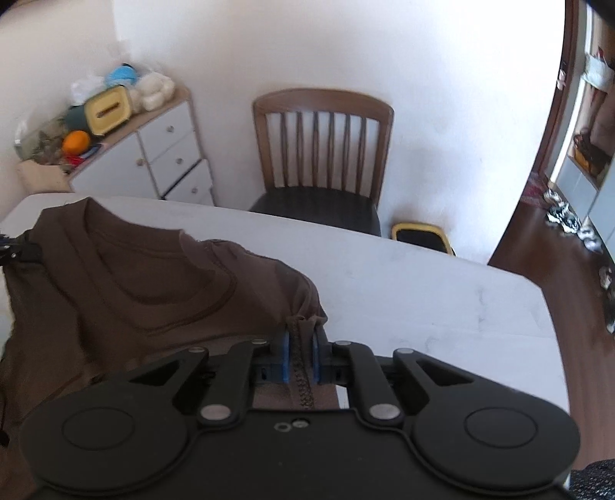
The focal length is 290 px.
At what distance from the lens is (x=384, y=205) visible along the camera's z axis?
3.512 feet

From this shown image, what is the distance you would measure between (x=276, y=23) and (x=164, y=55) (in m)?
0.45

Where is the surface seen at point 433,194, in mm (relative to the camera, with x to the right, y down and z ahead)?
(464, -271, 973)

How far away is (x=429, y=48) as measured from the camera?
59.1 centimetres

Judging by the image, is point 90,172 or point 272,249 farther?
point 90,172

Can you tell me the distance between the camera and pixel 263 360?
9.3cm

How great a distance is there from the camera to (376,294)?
1.089 feet

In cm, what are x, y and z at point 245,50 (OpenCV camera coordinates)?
(-20.1, -69.7, 71.7)

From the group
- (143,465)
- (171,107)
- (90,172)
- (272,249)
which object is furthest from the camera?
(171,107)

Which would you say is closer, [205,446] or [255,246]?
[205,446]

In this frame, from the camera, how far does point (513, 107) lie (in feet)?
2.06

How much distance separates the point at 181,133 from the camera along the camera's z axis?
863 mm

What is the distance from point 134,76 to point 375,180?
3.138ft

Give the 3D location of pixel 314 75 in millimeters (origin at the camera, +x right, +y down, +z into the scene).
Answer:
(20, -595, 750)

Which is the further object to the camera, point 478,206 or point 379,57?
point 478,206

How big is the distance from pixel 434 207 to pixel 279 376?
107.9cm

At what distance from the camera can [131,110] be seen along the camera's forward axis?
2.228ft

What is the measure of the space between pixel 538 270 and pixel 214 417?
1853 mm

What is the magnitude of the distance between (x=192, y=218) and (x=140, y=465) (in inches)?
17.32

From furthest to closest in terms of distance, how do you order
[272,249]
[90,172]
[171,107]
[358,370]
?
[171,107], [90,172], [272,249], [358,370]

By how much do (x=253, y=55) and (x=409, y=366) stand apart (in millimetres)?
982

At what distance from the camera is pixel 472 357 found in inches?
10.58

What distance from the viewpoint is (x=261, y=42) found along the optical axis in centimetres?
69.2
